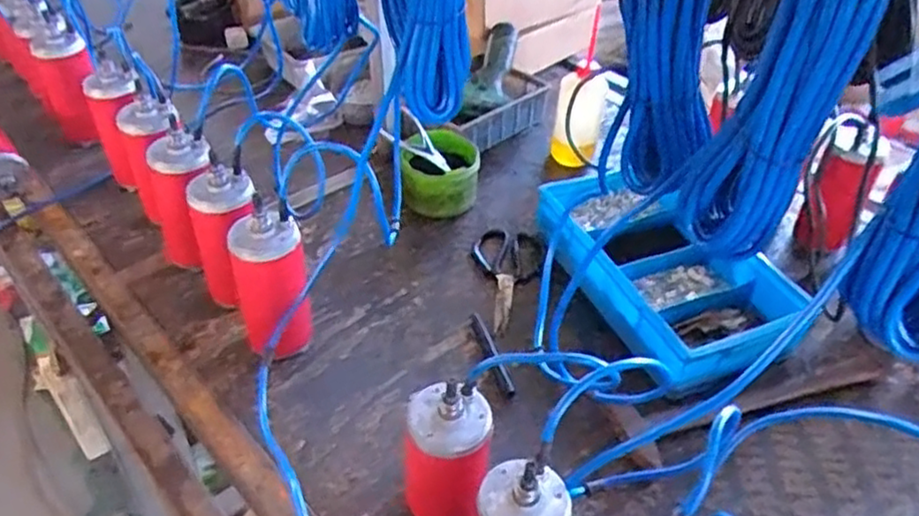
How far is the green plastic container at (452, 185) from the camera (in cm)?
104.8
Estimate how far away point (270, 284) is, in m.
0.755
